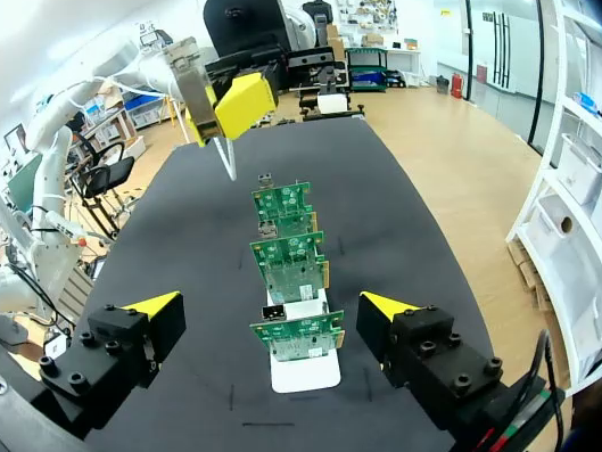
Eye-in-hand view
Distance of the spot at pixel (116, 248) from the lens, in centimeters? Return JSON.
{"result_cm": 43.0}
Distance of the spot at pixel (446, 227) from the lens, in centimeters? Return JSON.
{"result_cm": 129.1}
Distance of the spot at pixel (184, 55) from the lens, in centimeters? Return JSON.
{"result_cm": 8.0}
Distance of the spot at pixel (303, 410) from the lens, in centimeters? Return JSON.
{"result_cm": 21.3}
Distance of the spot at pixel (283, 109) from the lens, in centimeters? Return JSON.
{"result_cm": 270.3}
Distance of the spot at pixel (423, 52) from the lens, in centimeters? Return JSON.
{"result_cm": 309.7}
